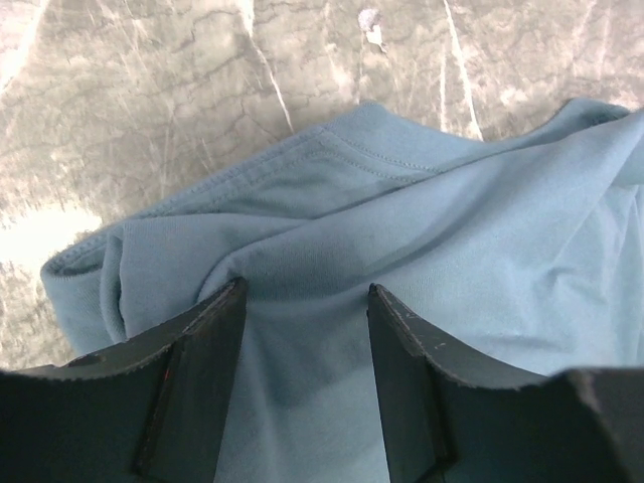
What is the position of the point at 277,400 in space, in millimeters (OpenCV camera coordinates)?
(-18, 64, 160)

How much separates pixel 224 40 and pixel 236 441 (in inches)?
6.05

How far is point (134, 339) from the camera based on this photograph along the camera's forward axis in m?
0.090

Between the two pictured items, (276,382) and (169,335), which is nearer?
(169,335)

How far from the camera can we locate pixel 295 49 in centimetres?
16.1

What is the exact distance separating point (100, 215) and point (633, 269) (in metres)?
0.281

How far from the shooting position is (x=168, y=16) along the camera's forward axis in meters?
0.140

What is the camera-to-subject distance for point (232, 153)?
0.154 meters

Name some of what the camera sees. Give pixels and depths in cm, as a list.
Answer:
- teal cloth [423,221]: 17.7 cm

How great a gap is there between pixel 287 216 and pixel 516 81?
15.3cm

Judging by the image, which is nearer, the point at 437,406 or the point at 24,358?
the point at 437,406

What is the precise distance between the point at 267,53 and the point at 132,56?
1.96 inches

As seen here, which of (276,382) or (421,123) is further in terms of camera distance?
(421,123)

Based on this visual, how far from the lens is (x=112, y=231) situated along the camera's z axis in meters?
0.135

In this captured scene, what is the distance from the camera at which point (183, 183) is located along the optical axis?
0.147 m

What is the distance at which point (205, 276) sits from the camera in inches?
5.89

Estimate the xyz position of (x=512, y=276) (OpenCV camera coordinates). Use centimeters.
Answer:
(9.3, 1.6, 19.1)

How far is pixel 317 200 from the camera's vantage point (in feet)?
0.548
